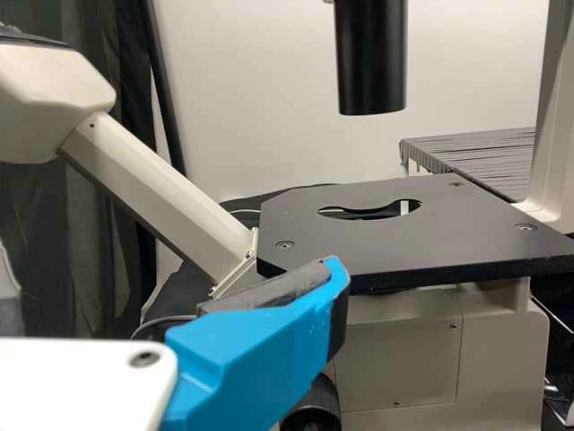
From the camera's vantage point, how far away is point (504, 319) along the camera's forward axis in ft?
0.81
